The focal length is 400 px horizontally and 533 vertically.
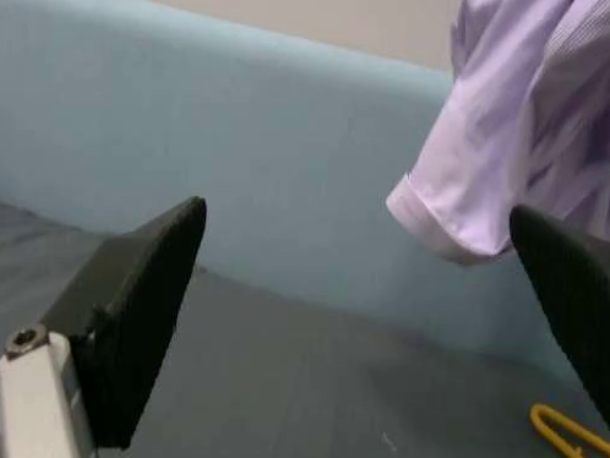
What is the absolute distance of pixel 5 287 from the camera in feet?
2.085

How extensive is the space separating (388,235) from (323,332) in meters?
0.192

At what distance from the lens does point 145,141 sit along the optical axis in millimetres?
816

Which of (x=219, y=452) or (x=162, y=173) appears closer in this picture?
(x=219, y=452)

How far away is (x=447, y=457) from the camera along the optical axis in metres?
0.495

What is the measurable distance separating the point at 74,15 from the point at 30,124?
0.710ft

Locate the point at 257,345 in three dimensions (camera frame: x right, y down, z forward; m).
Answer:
(-0.072, 0.136, 0.620)

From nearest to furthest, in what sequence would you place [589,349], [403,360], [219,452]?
[589,349]
[219,452]
[403,360]

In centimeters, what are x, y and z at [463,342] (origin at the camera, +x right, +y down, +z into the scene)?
(31.2, 16.7, 76.3)

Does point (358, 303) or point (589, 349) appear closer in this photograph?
point (589, 349)

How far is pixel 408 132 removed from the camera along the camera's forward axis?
0.701 metres

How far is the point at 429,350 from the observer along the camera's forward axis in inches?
27.52

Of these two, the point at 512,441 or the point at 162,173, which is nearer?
the point at 512,441

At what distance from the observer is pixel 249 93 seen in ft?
2.451

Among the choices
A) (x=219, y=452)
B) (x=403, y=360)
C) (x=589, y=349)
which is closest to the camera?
(x=589, y=349)

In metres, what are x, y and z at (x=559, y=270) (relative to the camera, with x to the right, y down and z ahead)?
(0.071, 0.009, 0.107)

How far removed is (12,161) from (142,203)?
0.311 metres

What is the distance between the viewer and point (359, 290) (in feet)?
2.601

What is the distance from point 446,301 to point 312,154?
1.096 ft

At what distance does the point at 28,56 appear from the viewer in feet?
2.698

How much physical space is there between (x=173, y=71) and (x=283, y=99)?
0.218 m

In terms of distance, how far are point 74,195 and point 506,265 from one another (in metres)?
0.895

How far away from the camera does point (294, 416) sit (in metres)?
0.516
